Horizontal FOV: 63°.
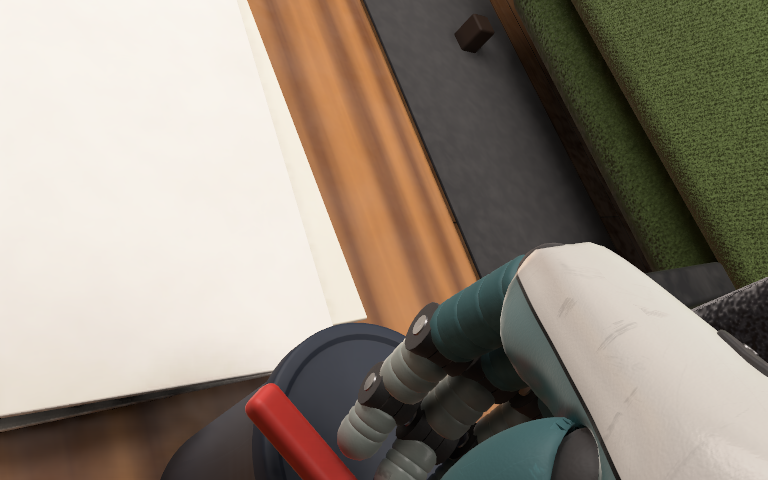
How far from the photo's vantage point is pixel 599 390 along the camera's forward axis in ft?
0.312

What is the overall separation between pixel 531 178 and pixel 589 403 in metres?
2.073

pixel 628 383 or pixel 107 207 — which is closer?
pixel 628 383

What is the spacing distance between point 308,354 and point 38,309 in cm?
13.7

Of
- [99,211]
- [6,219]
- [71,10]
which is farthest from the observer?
[71,10]

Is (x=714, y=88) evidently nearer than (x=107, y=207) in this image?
No

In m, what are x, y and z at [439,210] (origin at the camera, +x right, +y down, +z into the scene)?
(0.046, -0.024, 0.517)

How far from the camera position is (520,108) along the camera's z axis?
229.1 centimetres

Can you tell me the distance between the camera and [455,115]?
2015 millimetres

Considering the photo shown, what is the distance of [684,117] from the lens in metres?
1.545

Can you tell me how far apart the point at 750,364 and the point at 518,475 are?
0.129 feet

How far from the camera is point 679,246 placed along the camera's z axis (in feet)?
5.555

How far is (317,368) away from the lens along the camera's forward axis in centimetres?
22.5

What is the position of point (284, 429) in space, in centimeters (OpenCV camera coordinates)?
(-2.9, 5.4, 18.0)

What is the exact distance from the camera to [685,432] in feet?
0.258

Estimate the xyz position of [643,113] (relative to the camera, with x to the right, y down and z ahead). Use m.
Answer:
(0.678, -0.331, 1.635)

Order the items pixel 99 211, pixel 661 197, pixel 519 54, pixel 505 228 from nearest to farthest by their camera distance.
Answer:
pixel 99 211 → pixel 661 197 → pixel 505 228 → pixel 519 54

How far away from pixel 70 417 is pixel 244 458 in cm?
12.0

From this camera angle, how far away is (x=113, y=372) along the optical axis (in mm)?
282

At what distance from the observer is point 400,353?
7.08 inches

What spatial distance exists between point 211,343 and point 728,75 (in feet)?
4.989

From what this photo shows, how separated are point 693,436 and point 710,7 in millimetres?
1694

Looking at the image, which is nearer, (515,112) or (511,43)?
(515,112)
